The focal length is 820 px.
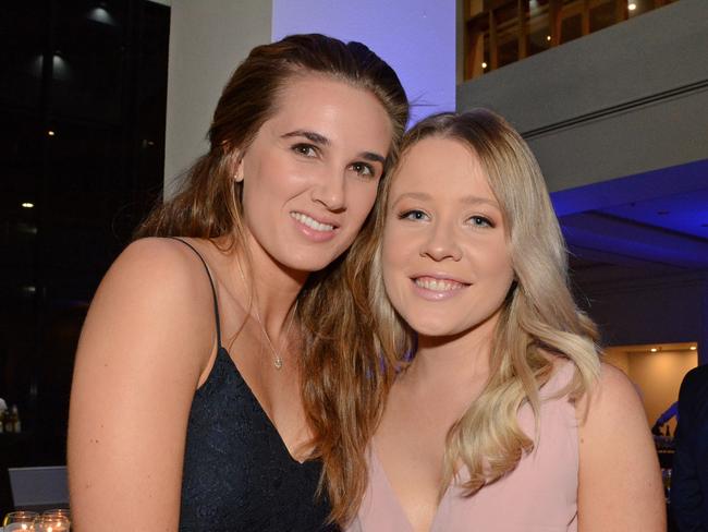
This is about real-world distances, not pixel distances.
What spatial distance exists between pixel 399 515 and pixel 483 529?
185mm

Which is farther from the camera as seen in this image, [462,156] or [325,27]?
[325,27]

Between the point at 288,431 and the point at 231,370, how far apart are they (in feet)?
0.82

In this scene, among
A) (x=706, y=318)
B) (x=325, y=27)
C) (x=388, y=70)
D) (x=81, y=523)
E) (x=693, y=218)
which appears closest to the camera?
(x=81, y=523)

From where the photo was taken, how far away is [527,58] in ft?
25.0

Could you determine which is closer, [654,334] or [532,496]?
[532,496]

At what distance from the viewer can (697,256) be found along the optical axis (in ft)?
36.8

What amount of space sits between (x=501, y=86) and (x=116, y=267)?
6.79 metres

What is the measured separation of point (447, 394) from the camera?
1928 mm

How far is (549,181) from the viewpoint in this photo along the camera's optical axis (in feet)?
23.7

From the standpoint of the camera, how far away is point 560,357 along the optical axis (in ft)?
6.01

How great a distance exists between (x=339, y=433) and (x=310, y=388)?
13 cm

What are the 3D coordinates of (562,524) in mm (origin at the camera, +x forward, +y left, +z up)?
(1664, -421, -522)

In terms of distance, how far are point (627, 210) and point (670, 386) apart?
6095 millimetres

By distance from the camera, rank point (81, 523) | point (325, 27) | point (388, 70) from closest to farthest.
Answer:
point (81, 523), point (388, 70), point (325, 27)

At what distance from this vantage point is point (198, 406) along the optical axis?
1.60 metres

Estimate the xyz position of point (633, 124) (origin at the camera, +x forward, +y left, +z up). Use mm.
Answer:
(6516, -2209, 1115)

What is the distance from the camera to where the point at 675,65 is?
6.23 metres

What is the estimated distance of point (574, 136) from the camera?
6.99 metres

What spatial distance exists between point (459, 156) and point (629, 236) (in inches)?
339

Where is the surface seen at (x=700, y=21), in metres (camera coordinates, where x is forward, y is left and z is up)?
(6.12, -2.58, 1.82)

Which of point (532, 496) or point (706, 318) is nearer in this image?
point (532, 496)

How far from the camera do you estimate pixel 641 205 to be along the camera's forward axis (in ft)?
28.2
